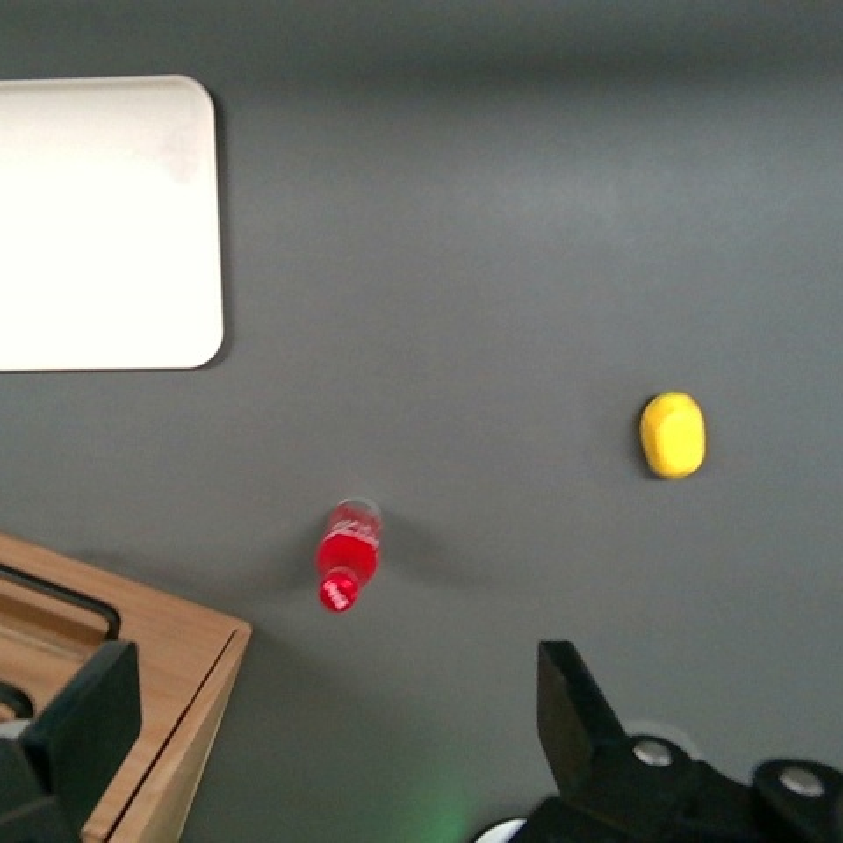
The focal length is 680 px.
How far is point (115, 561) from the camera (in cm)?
68.8
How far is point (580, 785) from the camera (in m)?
0.09
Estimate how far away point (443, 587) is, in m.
0.68
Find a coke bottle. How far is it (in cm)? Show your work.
Location: (348, 559)
Endpoints: (316, 554), (378, 558)
Apparent span = √((378 - 316)² + (558 - 554)²) = 62 px
Real span ≈ 5.0 cm
Distance = focal length × real span / apparent span = 680 × 5.0 / 62 = 54.8 cm
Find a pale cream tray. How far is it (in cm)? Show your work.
Location: (23, 220)
Endpoints: (14, 82), (22, 371)
Apparent span = √((22 - 14)² + (371 - 82)²) = 289 px
Real span ≈ 27.1 cm
Distance = focal length × real span / apparent span = 680 × 27.1 / 289 = 63.8 cm
